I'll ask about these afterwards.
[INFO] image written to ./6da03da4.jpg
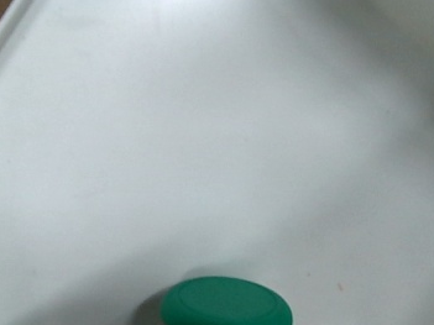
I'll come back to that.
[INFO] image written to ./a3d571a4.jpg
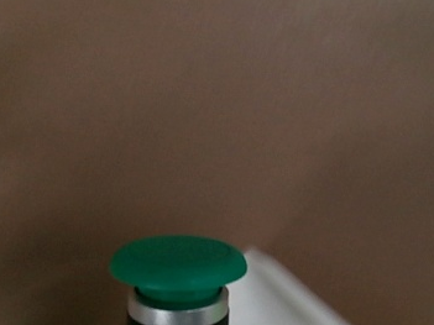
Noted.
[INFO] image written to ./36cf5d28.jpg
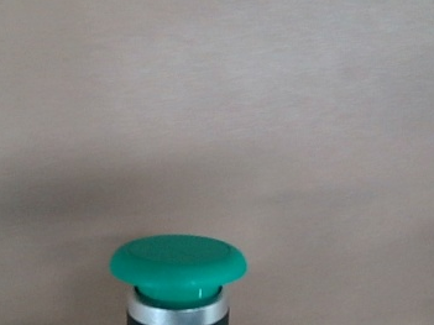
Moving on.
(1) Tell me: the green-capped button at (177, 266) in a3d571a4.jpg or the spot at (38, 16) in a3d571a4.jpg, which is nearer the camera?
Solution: green-capped button at (177, 266) in a3d571a4.jpg
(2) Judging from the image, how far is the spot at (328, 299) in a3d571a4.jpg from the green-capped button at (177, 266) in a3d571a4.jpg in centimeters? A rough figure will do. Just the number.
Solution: 21
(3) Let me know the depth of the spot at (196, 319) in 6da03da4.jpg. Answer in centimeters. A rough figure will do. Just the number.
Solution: 14
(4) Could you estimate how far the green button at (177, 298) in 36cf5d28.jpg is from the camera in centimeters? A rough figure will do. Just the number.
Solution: 13
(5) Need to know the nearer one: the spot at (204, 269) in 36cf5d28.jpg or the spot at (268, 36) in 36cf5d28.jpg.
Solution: spot at (204, 269) in 36cf5d28.jpg
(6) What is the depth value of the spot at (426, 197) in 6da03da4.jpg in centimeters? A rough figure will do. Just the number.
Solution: 19
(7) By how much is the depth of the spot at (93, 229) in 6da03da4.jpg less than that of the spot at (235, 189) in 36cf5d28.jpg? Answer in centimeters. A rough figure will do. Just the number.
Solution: 3
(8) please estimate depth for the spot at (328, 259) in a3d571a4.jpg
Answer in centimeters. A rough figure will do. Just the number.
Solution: 31
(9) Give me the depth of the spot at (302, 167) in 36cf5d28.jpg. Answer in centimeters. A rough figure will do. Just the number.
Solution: 21
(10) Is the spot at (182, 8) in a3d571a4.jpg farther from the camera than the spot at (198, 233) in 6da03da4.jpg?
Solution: Yes.
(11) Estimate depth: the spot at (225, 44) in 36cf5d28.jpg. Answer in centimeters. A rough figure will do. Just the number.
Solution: 20
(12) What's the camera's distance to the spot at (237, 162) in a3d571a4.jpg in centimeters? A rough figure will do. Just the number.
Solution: 30
